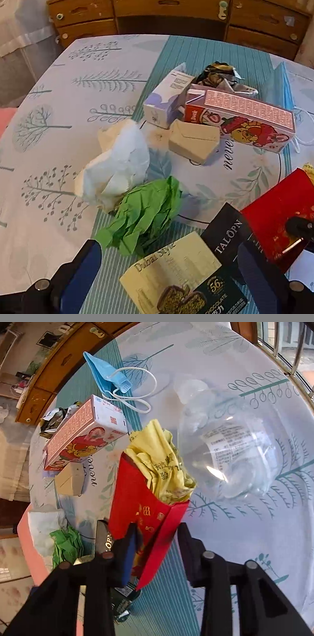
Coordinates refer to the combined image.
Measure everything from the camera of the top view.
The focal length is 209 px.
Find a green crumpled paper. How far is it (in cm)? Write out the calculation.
Position in the image: (148, 214)
Edges: (118, 250), (173, 177)
Size in pixels = sqrt((173 - 118)^2 + (250 - 177)^2) = 91 px
Physical size: about 7.9 cm
Depth = focal length * physical size / size in pixels = 209 * 7.9 / 91 = 18.1 cm
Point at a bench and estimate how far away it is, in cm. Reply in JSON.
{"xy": [39, 136], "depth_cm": 26.9}
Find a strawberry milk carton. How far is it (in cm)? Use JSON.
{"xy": [249, 118], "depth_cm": 21.0}
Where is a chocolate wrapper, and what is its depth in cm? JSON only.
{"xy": [188, 291], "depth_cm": 15.1}
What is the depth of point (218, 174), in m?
0.239
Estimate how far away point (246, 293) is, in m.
0.185
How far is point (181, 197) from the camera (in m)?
0.229
